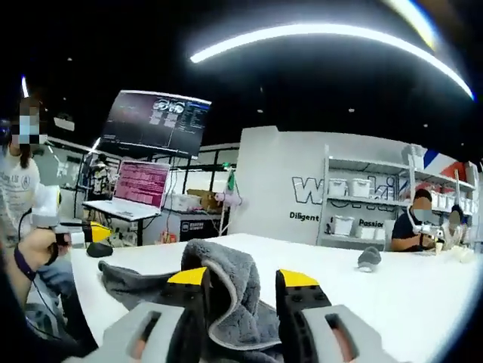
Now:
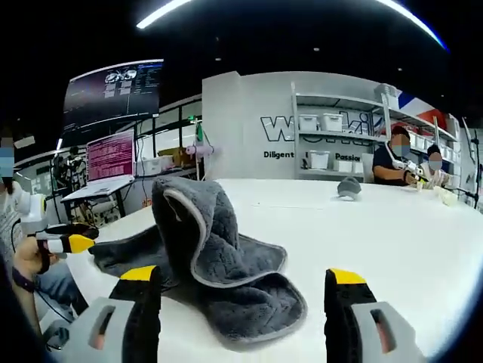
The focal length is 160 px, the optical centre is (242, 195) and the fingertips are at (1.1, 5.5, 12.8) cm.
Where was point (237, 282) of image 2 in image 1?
[248, 346]
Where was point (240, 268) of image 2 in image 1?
[254, 333]
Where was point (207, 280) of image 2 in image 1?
[222, 341]
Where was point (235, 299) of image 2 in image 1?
[244, 360]
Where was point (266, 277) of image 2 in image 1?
[276, 345]
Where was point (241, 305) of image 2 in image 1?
out of view
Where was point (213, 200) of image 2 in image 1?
[247, 275]
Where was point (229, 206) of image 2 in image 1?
[256, 278]
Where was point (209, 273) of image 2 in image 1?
[224, 335]
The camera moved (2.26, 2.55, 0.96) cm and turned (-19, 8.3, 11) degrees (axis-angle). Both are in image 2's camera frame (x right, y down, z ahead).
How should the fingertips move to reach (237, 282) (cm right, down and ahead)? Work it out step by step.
Match in image 1: (248, 346)
Lens distortion: too large to triangulate
Depth ≈ 18.0 cm
Right of the camera ≈ -0.7 cm
Down from the camera ≈ 11.0 cm
From the fingertips = (right, down, depth) − fingertips = (-0.7, 11.0, 18.0) − (1.1, 5.5, 12.8) = (-1.8, 5.5, 5.2) cm
If I closed now, would that point be between the fingertips? no
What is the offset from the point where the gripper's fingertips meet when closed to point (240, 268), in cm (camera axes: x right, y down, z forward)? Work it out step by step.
Match in image 1: (254, 333)
Lens distortion: too large to triangulate
Depth ≈ 20.3 cm
Right of the camera ≈ -0.3 cm
Down from the camera ≈ 10.0 cm
From the fingertips = (right, down, depth) − fingertips = (-0.3, 10.0, 20.3) − (1.1, 5.5, 12.8) = (-1.4, 4.5, 7.5) cm
If I closed now, would that point be between the fingertips? no
